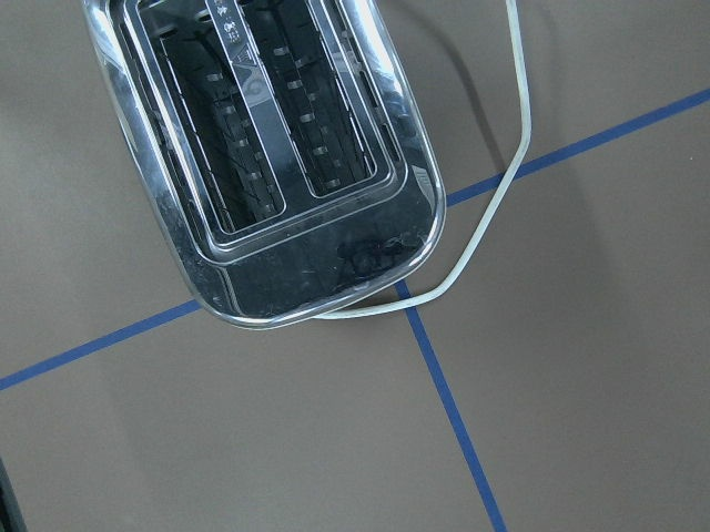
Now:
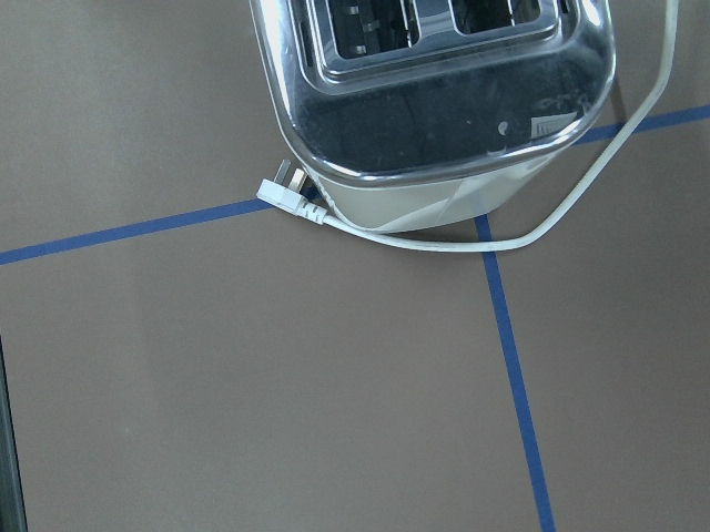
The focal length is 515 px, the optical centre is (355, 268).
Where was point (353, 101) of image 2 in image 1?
[241, 266]
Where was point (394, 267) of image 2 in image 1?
[331, 334]
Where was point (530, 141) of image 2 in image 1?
[385, 272]
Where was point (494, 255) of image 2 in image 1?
[415, 309]
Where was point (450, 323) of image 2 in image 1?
[388, 373]
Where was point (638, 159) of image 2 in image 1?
[522, 202]
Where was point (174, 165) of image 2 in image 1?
[123, 280]
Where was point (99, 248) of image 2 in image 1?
[71, 365]
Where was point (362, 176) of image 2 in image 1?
[263, 321]
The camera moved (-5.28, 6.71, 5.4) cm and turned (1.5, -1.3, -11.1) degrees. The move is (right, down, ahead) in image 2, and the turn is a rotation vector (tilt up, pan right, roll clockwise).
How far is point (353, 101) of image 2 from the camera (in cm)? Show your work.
Match in image 1: (241, 266)
Lens distortion: small
Without the rotation = (241, 266) rotated by (-1.5, 1.3, 11.1) degrees = (254, 259)
Parallax in y = 259 - 101 = 158 px
Pixels from centre = 259 - 268 = -9 px
Depth = (focal length * move down - pixels from centre * move ahead) / parallax = (515 * 6.71 - (-9) * 5.4) / 158 = (3455.65 - (-48.6)) / 158 = 3504.25 / 158 = 22.2 cm
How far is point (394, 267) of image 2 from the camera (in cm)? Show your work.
Match in image 1: (331, 334)
Lens distortion: small
Without the rotation = (331, 334) rotated by (-1.5, 1.3, 11.1) degrees = (329, 343)
Parallax in y = 343 - 267 = 76 px
Pixels from centre = 343 - 268 = 75 px
Depth = (focal length * move down - pixels from centre * move ahead) / parallax = (515 * 6.71 - 75 * 5.4) / 76 = (3455.65 - 405) / 76 = 3050.65 / 76 = 40.1 cm
